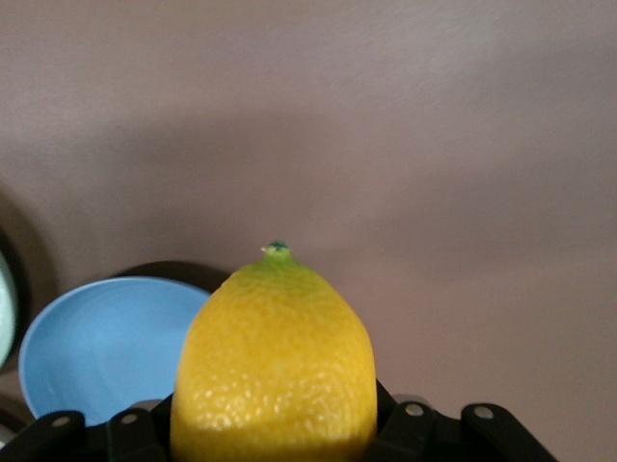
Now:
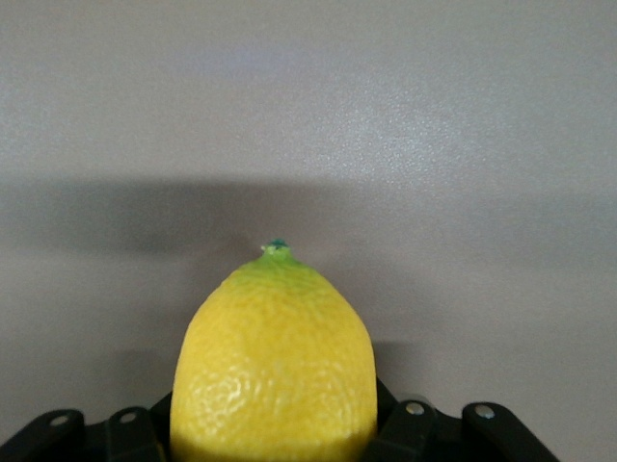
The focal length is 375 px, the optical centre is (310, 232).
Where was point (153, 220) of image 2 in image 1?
[584, 187]
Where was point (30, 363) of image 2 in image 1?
[510, 275]
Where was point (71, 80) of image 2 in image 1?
[545, 120]
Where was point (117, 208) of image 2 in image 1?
[564, 184]
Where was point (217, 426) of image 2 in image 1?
moved
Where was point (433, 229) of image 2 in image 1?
out of view
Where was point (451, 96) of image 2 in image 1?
out of view
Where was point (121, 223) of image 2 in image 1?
[566, 192]
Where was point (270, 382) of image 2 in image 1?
moved
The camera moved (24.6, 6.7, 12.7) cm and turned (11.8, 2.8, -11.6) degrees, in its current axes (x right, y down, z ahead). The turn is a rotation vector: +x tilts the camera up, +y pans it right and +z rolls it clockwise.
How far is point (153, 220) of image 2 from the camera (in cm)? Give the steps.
Match in image 1: (584, 187)
Lens distortion: small
Without the rotation = (584, 187) rotated by (-11.8, -2.8, 11.6) degrees = (555, 317)
Parallax in x = 555 - 153 = 402 px
Pixels from centre = 555 - 310 = 245 px
Depth = (focal length * move right - pixels from centre * move ahead) / parallax = (375 * 24.6 - 245 * 12.7) / 402 = (9225 - 3111.5) / 402 = 6113.5 / 402 = 15.2 cm
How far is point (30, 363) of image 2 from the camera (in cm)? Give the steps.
Match in image 1: (510, 275)
Lens distortion: small
Without the rotation = (510, 275) rotated by (-11.8, -2.8, 11.6) degrees = (477, 393)
Parallax in x = 477 - 30 = 447 px
Pixels from centre = 477 - 310 = 167 px
Depth = (focal length * move right - pixels from centre * move ahead) / parallax = (375 * 24.6 - 167 * 12.7) / 447 = (9225 - 2120.9) / 447 = 7104.1 / 447 = 15.9 cm
